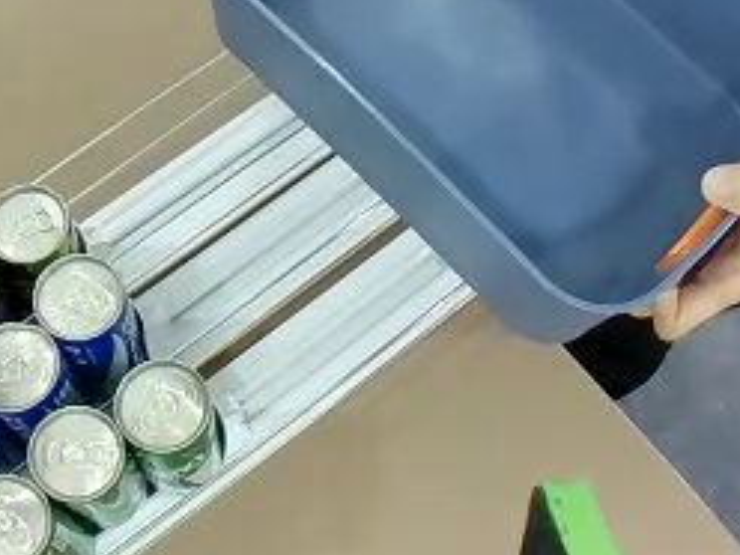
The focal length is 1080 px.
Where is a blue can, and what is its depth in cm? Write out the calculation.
Pixel: (82, 302)
Endpoints: (58, 345), (129, 301)
Size in pixels = √((129 - 58)² + (345 - 301)²) = 84 px
Real size ≈ 4.7 cm
Distance from the camera = focal length · real size / size in pixels = 1080 · 4.7 / 84 = 60.4 cm
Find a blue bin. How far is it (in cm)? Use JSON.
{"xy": [511, 28], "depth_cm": 57.8}
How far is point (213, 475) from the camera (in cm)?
67.9
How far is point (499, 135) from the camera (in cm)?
55.5
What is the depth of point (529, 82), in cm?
56.5
